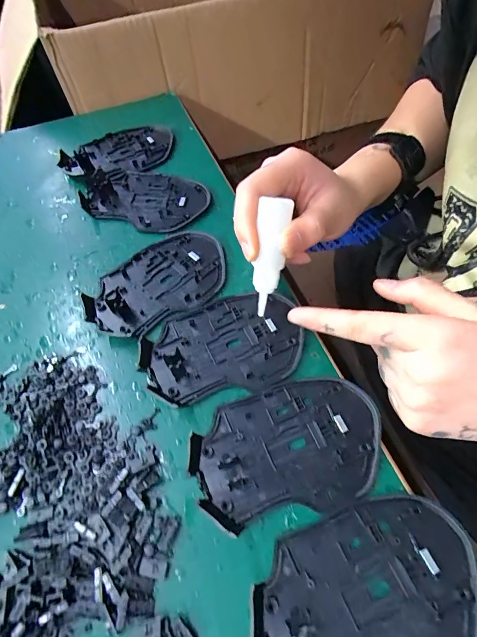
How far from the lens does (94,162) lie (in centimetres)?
35.3

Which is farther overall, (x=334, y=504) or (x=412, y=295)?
(x=412, y=295)

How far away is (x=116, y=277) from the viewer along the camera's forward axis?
0.275 metres

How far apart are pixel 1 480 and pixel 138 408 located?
8.4 centimetres

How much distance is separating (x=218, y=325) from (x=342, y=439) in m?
0.112

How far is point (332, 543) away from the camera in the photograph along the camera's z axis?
18.0 cm

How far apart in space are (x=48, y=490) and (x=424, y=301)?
253mm

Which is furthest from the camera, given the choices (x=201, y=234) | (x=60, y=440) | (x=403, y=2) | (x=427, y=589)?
(x=403, y=2)

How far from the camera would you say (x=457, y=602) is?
16.8 centimetres

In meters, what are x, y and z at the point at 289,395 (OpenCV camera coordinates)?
(0.033, 0.050, 0.222)

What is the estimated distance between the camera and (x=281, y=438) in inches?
8.23

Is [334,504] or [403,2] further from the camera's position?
[403,2]

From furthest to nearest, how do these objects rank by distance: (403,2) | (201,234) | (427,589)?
(403,2) > (201,234) > (427,589)

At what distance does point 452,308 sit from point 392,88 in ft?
1.568

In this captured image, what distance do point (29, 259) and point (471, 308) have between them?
33.3 centimetres

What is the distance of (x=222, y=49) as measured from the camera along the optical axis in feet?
1.317

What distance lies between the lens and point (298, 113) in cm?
50.2

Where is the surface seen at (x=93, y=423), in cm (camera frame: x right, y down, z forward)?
(-9.1, 6.6, 21.4)

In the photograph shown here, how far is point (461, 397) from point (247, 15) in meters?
0.445

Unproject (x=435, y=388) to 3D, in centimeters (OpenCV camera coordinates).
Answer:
(11.0, 3.9, 19.1)

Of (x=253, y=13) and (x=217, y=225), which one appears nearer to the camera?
(x=217, y=225)

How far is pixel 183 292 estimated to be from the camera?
264 mm

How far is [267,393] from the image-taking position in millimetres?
223
